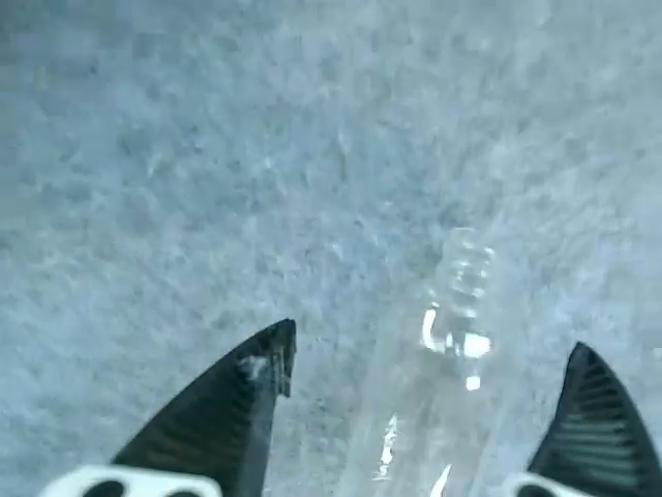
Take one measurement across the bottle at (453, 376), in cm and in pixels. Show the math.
Actual size ≈ 4.9 cm
Endpoints: (373, 355), (505, 390)
Apparent size = √((505 − 373)² + (390 − 355)²) = 137 px
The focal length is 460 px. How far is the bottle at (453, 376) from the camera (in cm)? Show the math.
Distance = focal length × actual size / apparent size = 460 × 4.9 / 137 = 16.5 cm
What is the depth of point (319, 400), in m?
0.168
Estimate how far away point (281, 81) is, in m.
0.130
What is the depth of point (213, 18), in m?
0.125
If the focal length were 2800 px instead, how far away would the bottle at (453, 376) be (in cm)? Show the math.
Distance = focal length × actual size / apparent size = 2800 × 4.9 / 137 = 100.1 cm
